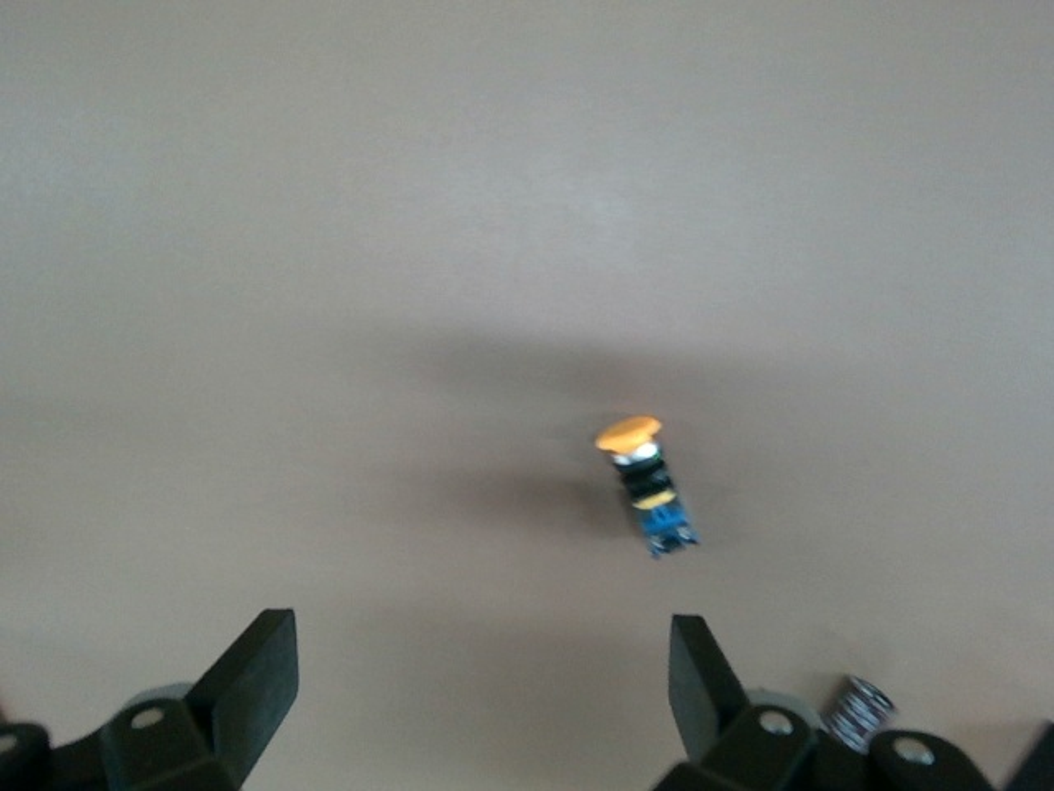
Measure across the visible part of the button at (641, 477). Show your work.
Physical size ≈ 8.3 cm
Edges: (623, 421), (667, 552)
Apparent size = √((667 - 623)² + (552 - 421)²) = 138 px
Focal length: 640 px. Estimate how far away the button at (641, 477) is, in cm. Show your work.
Depth = focal length · physical size / apparent size = 640 · 8.3 / 138 = 38.5 cm
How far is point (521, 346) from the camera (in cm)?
39.7
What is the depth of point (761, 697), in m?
0.426
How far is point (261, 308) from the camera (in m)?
0.406
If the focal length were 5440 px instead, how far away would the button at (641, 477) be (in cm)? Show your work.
Depth = focal length · physical size / apparent size = 5440 · 8.3 / 138 = 327.2 cm
